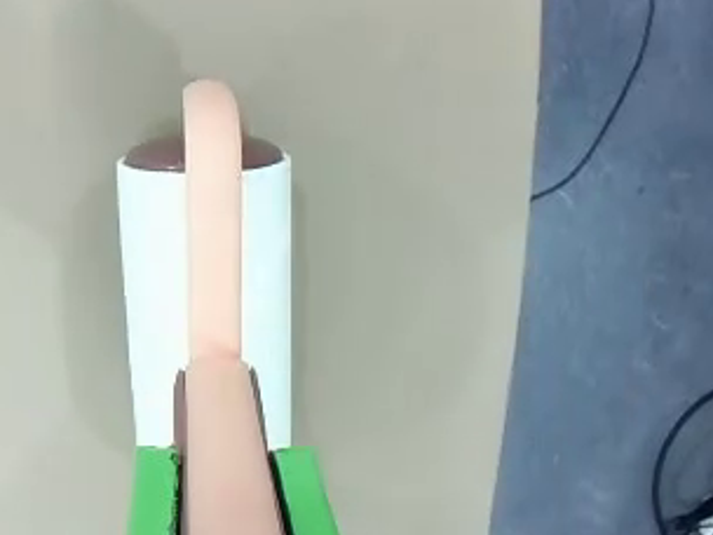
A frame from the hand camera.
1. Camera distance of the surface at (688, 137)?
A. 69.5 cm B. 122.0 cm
B
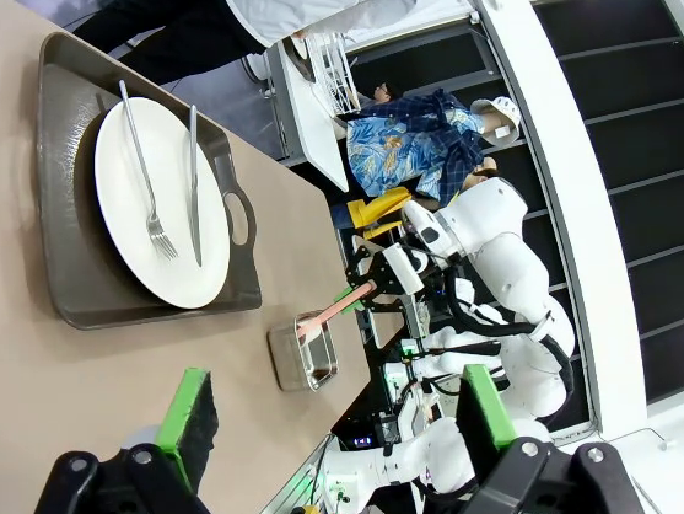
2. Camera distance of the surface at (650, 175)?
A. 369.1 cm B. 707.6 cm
A
